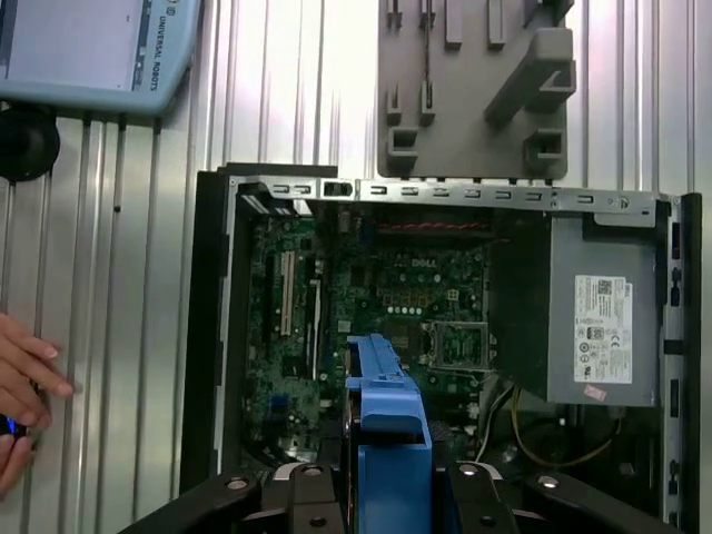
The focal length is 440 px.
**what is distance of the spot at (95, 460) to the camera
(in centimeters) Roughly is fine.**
Roughly 48 cm from the viewpoint.

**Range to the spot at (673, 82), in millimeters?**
It's 491 mm away.

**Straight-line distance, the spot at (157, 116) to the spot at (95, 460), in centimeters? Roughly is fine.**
Around 39 cm, point to point.

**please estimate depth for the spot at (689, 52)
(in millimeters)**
Estimated at 494 mm.

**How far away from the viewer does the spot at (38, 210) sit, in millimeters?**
It's 489 mm away.

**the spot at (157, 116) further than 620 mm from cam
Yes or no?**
No

